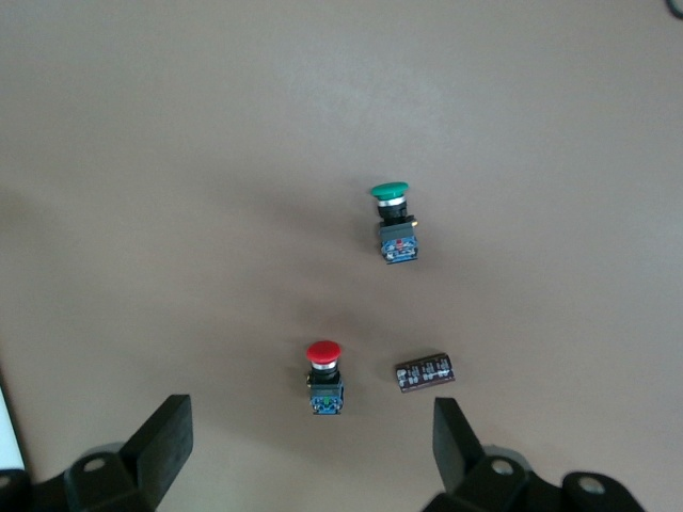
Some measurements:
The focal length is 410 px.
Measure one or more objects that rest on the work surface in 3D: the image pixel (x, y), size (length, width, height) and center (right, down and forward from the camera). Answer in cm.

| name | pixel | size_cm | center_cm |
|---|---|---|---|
| green push button | [387, 191] | [3.4, 1.5, 3.0] | [4.8, -6.7, 41.7] |
| red push button | [326, 352] | [3.5, 1.4, 3.4] | [-1.9, 10.6, 46.1] |

